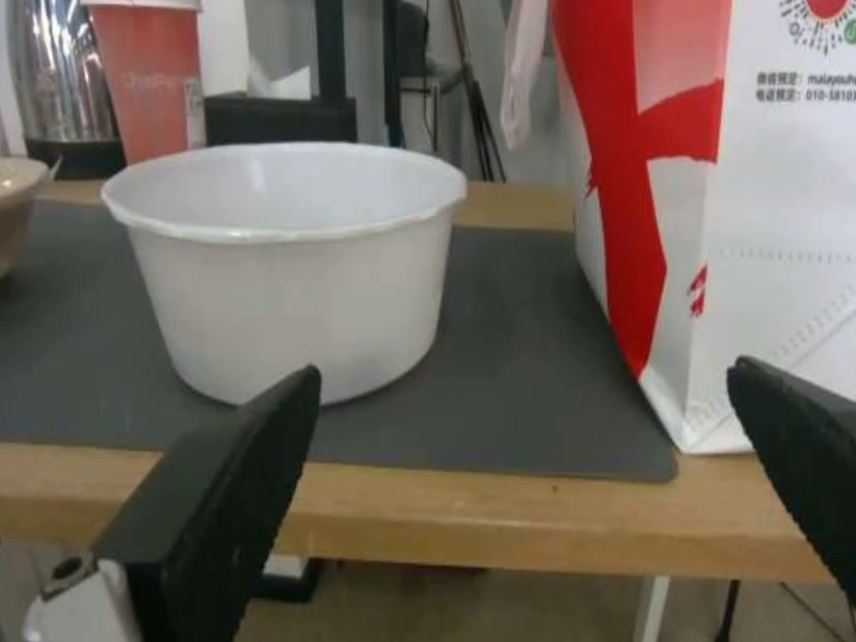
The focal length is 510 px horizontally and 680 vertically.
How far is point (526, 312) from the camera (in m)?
0.441
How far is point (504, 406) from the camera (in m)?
0.325
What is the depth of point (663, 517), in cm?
25.2
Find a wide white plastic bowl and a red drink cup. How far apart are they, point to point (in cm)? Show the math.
Wide white plastic bowl: at (284, 263), depth ≈ 26.3 cm
Red drink cup: at (146, 59), depth ≈ 42.2 cm
Offset in the image plane ≈ 23.3 cm
Depth offset = 42.2 - 26.3 = 15.9 cm
Total distance = √(offset in the image plane² + depth offset²) = √(23.3² + 15.9²) = 28.2 cm
